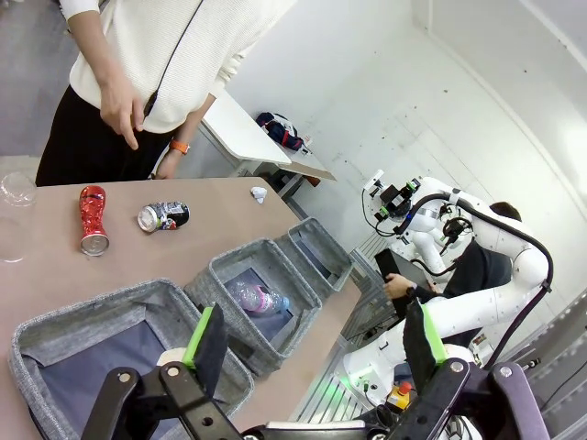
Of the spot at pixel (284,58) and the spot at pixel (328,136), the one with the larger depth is the spot at pixel (328,136).
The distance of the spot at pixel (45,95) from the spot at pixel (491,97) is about 13.2 feet.
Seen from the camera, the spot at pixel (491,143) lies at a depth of 10.4 feet.
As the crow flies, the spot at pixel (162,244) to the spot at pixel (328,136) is 11.3 feet.
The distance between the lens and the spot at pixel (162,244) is 2.1 feet.
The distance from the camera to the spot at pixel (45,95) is 4.4 feet.
